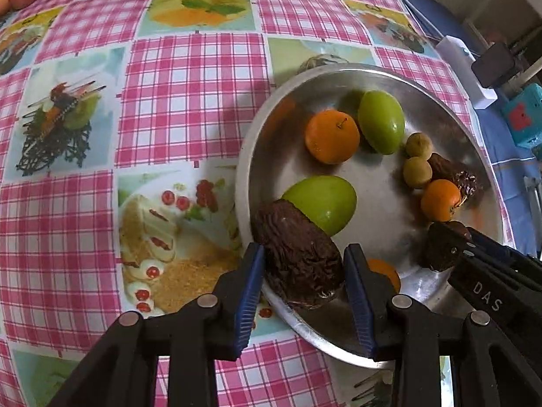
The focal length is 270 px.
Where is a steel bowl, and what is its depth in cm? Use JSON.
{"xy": [275, 158], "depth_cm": 18.0}
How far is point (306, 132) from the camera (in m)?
0.189
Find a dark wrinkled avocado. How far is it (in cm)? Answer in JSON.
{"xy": [304, 271], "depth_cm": 10.8}
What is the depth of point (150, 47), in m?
0.187
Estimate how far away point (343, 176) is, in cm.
20.2
